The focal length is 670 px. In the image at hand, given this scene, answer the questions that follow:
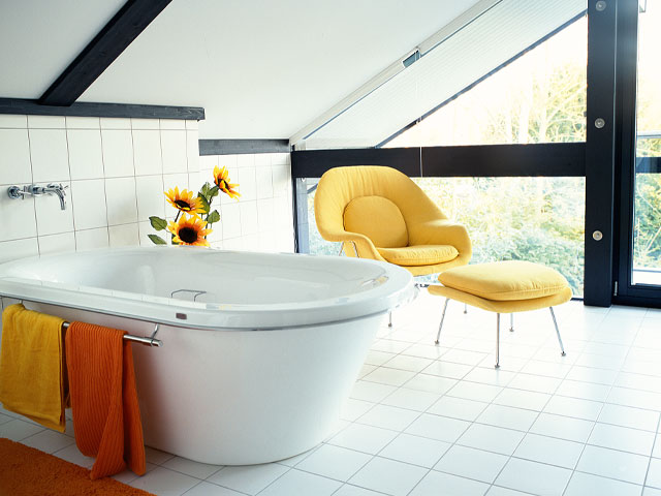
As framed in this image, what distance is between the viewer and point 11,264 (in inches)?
111

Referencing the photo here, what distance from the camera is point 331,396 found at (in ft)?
7.39

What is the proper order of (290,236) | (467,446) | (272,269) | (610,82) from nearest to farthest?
(467,446) → (272,269) → (610,82) → (290,236)

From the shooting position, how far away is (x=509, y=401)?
2658mm

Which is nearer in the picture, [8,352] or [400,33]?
[8,352]

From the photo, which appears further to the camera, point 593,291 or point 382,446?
point 593,291

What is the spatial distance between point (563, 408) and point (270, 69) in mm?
2335

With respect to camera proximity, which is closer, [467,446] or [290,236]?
[467,446]

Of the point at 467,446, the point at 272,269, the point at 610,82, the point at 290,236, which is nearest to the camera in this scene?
the point at 467,446

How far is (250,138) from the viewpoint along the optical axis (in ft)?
15.3

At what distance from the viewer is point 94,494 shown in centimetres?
205

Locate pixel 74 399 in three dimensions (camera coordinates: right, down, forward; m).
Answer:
(-0.86, 0.51, 2.27)

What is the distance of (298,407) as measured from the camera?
2174mm

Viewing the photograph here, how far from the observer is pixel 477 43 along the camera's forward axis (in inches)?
161

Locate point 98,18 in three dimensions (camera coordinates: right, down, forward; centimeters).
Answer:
(-93, -92, 269)

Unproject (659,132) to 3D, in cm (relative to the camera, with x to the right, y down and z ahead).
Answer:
(181, -63, 371)

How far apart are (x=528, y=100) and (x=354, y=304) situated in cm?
250

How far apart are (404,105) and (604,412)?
2.51m

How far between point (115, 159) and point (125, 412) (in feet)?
5.61

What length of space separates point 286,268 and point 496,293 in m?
0.93

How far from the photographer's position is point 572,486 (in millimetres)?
2000

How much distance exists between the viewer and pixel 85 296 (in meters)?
2.25

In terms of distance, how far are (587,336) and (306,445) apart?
1816 mm
